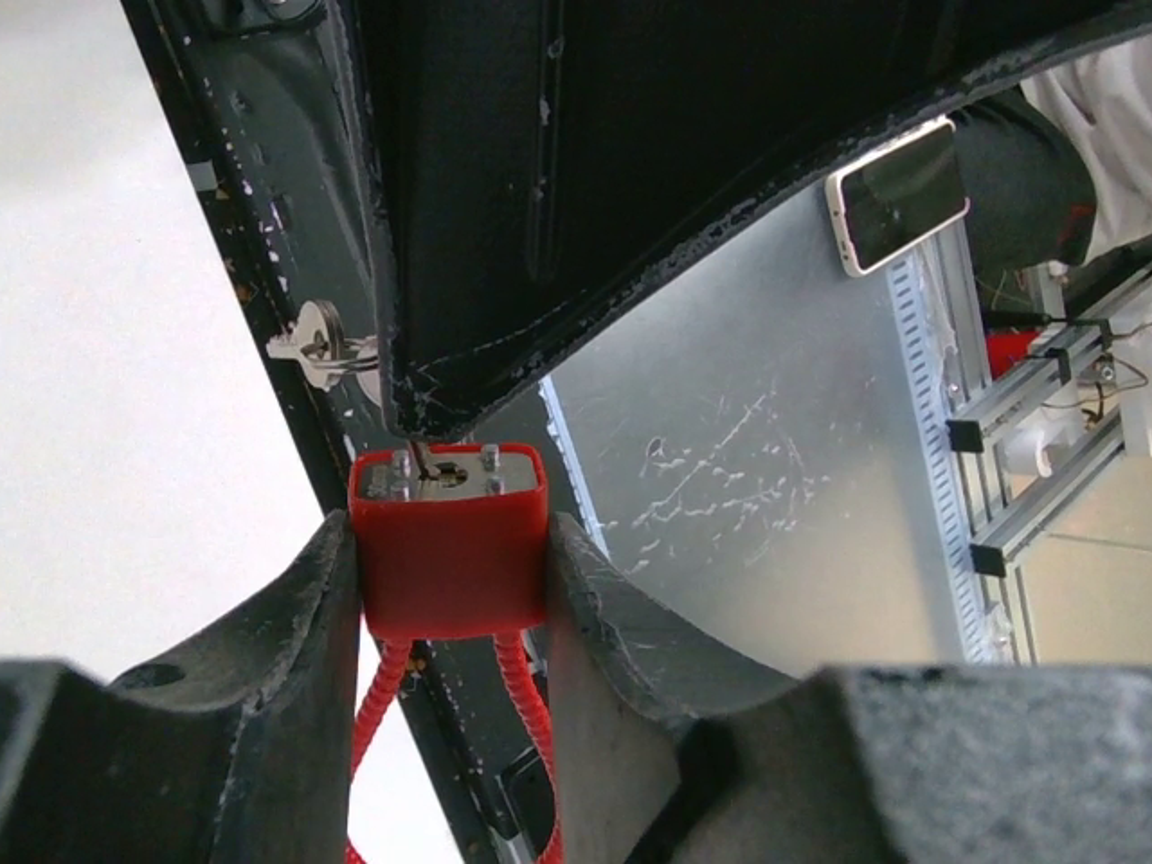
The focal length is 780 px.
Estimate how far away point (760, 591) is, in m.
0.552
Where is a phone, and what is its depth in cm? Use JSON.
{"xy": [897, 198], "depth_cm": 59.4}
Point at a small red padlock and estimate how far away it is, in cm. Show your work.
Position in the image: (452, 526)
Opposite edges: (358, 544), (545, 538)
Span in the image = √((545 − 358)² + (544 − 538)²) = 187 px
True span ≈ 3.1 cm
Distance from the camera = focal length × true span / span in the image = 780 × 3.1 / 187 = 12.9 cm
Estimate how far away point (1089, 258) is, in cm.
82.3
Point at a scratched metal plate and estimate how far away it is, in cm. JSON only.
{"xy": [733, 396], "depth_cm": 52.7}
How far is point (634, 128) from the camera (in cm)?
8.9
